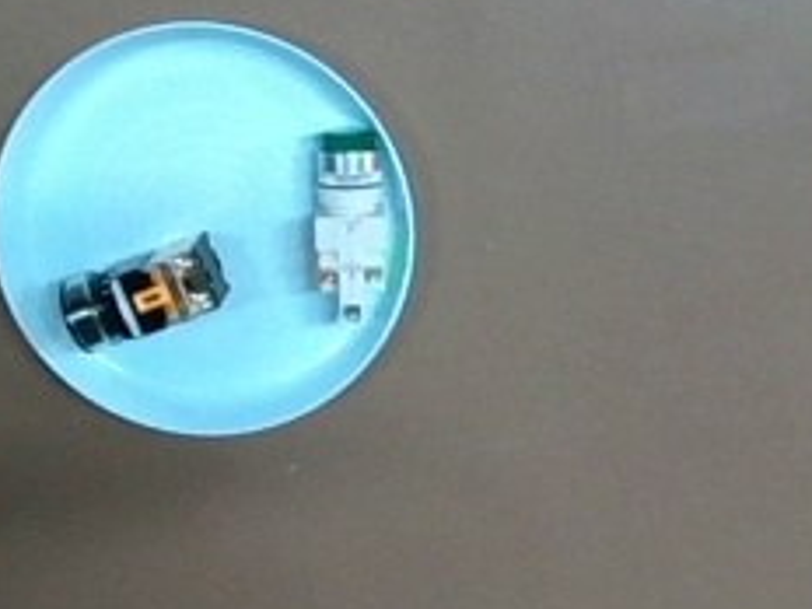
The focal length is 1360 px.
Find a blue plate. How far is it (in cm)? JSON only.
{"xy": [173, 131], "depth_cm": 59.3}
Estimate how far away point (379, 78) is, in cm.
59.0
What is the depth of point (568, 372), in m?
0.63
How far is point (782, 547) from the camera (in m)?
0.65
